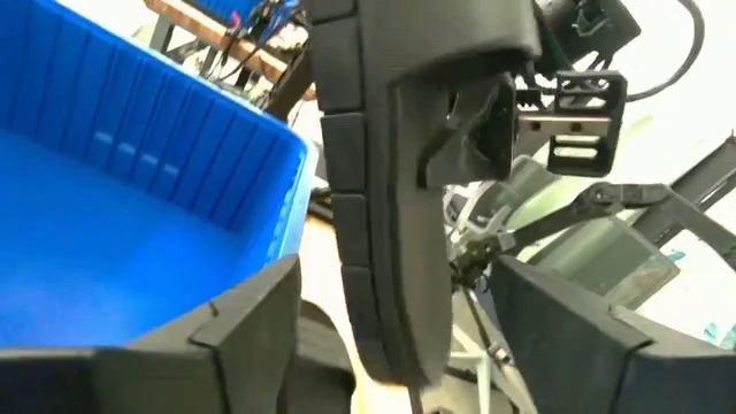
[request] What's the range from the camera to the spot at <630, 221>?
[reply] approximately 206.0 cm
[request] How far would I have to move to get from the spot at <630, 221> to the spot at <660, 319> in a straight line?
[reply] approximately 52.7 cm
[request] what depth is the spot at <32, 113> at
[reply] approximately 51.8 cm
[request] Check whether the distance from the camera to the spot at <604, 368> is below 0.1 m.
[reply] yes
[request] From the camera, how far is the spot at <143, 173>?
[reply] approximately 57.4 cm
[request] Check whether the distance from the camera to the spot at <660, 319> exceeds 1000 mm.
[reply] yes
